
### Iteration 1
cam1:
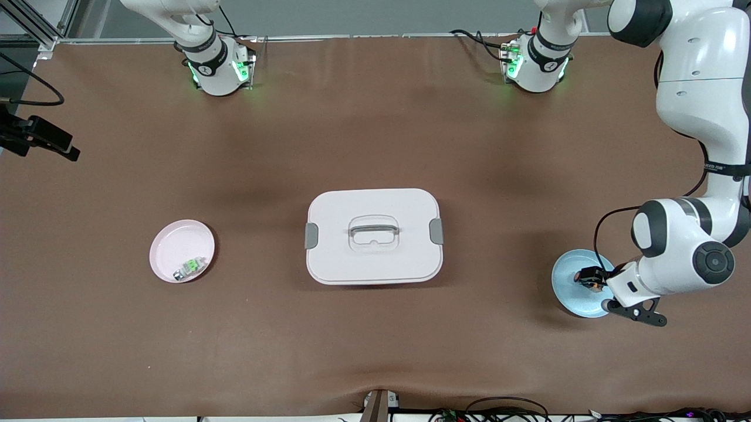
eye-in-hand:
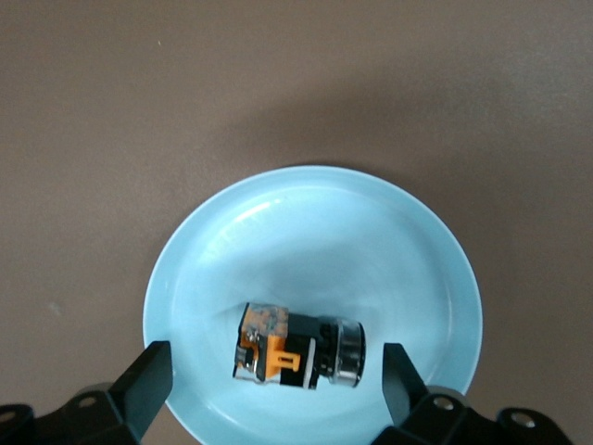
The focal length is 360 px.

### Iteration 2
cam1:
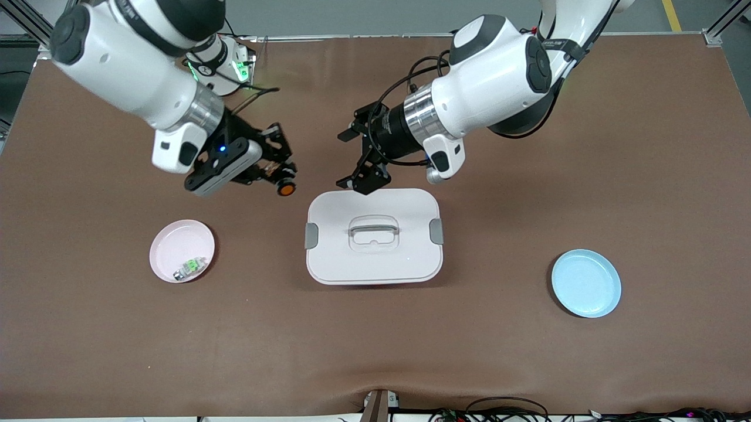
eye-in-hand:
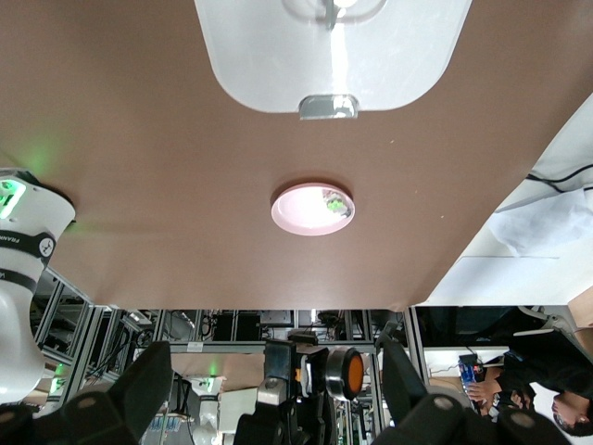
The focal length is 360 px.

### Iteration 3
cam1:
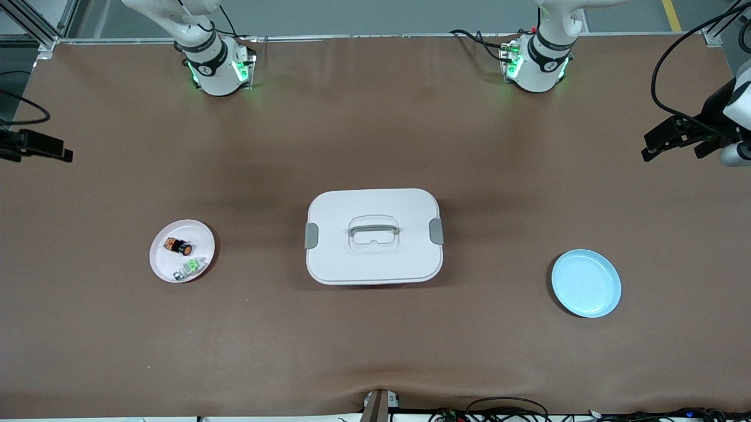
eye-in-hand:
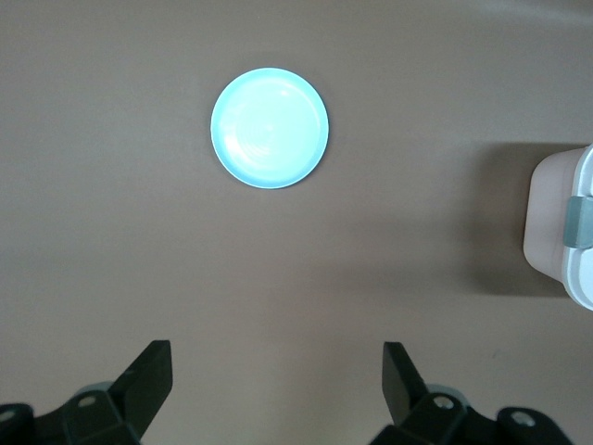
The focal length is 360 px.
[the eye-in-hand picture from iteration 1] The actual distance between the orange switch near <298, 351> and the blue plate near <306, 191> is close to 8.0cm.
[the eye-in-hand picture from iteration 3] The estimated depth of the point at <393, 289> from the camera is 61.5cm.
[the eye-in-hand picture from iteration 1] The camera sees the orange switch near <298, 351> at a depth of 17.7cm.
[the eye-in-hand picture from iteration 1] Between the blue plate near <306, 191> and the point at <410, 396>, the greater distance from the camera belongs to the blue plate near <306, 191>.
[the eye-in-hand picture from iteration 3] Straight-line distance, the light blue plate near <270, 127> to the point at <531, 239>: 45.4cm.
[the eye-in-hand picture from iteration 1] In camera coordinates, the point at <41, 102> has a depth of 19.2cm.
